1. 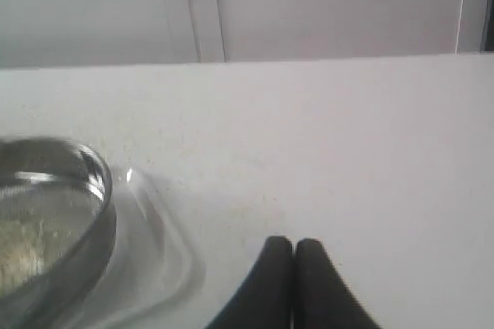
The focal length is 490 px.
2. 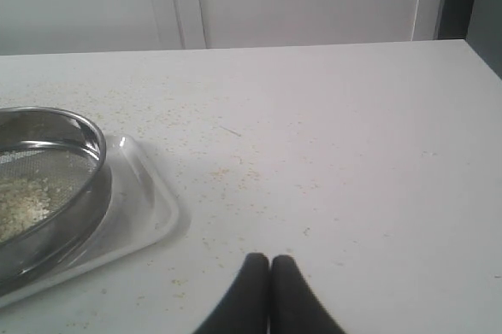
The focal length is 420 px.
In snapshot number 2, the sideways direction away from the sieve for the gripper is right.
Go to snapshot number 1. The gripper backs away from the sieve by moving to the right.
